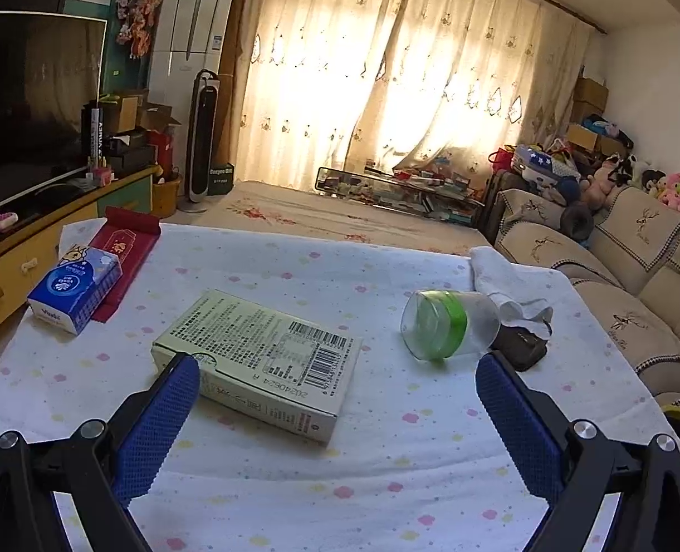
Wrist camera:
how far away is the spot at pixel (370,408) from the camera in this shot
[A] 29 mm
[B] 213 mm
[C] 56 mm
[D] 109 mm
B
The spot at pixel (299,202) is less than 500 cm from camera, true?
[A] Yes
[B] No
A
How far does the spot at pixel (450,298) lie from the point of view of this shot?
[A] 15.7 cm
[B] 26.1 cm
B
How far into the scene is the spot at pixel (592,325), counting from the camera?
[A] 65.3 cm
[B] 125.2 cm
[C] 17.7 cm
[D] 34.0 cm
D
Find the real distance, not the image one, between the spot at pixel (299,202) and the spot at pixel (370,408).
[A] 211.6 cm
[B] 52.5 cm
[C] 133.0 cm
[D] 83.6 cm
A
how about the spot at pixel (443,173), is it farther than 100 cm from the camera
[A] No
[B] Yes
B
